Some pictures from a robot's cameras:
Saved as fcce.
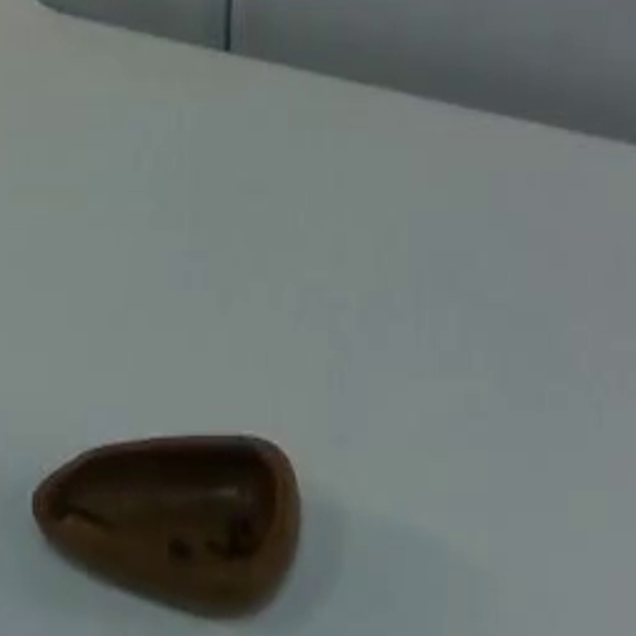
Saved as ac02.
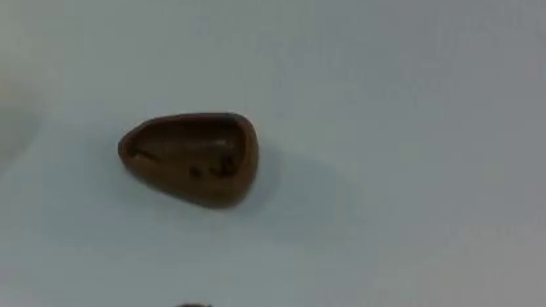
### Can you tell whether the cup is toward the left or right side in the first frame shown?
Left.

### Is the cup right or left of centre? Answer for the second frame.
Left.

